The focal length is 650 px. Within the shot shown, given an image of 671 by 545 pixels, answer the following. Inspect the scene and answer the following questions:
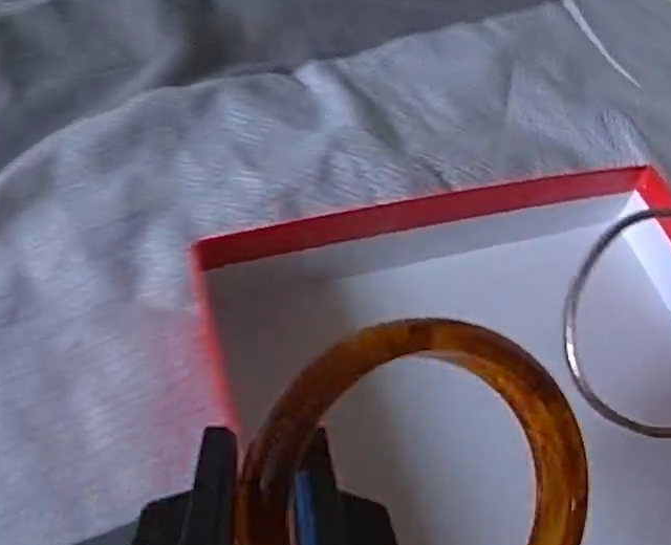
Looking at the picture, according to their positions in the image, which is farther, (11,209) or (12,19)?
(12,19)

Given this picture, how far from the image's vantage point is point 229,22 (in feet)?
1.19

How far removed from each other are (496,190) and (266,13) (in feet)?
0.68

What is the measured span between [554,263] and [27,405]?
8.73 inches

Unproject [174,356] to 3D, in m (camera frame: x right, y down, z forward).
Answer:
(-0.058, 0.031, 0.227)

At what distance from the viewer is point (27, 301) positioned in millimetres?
232

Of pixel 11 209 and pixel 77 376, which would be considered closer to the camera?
pixel 77 376

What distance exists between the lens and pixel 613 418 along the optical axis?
0.23m

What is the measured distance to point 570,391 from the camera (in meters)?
0.24

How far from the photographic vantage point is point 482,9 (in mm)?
399

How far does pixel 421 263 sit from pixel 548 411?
145mm

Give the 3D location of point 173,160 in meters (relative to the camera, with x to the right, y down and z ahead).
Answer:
(-0.072, -0.050, 0.279)

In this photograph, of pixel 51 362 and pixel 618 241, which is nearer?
pixel 51 362

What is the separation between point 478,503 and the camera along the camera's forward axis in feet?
0.69

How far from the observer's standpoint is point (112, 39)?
13.36 inches

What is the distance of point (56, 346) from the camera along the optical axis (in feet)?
0.73

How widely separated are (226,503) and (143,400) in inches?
5.20
